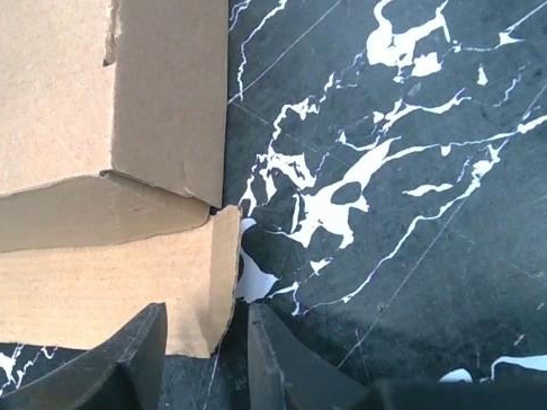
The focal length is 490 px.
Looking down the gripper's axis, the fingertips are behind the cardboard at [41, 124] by 4.2 centimetres.
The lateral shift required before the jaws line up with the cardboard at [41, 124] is 4.8 centimetres to the left.
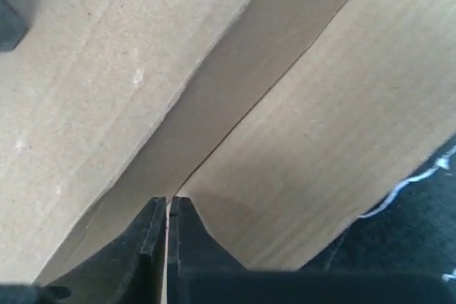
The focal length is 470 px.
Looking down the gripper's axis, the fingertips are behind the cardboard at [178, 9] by 1.0 centimetres.
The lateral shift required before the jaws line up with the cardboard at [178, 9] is 0.5 centimetres to the right.
